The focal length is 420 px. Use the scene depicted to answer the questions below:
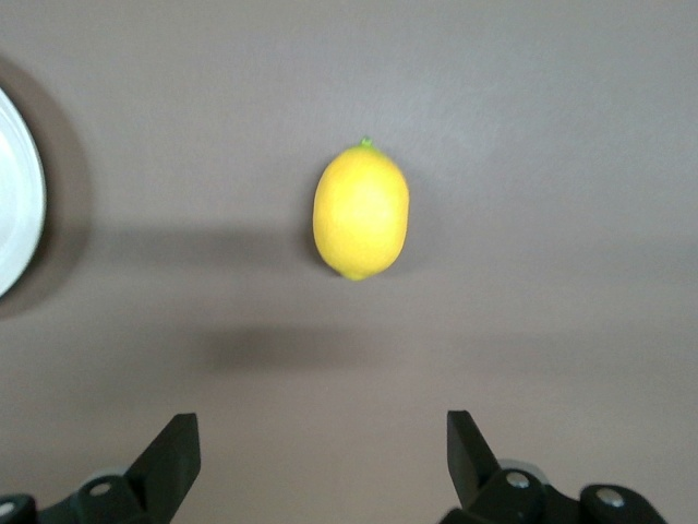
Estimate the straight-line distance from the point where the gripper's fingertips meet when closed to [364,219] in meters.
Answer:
0.126

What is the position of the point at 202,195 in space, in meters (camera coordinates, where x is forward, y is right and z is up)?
(0.301, -0.107, 0.049)

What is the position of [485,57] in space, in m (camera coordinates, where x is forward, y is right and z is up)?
(0.294, 0.094, 0.145)

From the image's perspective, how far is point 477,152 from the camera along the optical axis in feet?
1.007

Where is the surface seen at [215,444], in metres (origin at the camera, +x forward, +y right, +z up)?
(0.339, -0.110, -0.146)

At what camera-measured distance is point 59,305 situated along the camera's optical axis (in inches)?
12.19

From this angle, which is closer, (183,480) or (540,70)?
(183,480)

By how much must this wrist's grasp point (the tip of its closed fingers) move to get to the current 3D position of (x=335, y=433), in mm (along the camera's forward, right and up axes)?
(179, -2, -79)

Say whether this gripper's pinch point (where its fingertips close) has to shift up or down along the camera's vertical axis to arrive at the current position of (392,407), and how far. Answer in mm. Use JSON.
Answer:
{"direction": "down", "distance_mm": 57}

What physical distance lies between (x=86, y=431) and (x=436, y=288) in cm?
29.7

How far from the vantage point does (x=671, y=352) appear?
1.140 feet

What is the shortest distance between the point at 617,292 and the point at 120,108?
396 millimetres

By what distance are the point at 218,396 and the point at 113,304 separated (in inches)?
4.16

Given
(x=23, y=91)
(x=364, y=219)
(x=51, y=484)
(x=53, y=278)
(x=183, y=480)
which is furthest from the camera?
(x=51, y=484)

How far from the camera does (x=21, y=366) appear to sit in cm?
31.7

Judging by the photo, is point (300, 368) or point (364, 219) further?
point (300, 368)

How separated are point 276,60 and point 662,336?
37.1 cm

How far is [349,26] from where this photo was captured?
11.24 inches

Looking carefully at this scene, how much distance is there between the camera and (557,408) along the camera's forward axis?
0.351 meters

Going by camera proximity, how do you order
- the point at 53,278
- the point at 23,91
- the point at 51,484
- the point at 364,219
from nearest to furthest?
the point at 364,219 → the point at 23,91 → the point at 53,278 → the point at 51,484

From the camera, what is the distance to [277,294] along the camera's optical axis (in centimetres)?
31.8

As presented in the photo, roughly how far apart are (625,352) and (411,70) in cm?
28.2

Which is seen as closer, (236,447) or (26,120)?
(26,120)

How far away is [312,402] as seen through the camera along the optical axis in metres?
0.337

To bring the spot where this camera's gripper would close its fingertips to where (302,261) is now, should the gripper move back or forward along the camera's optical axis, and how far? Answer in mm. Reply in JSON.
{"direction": "forward", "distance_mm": 151}

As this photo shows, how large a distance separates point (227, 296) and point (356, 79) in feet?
0.597

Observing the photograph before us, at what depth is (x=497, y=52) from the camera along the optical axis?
29.4 cm
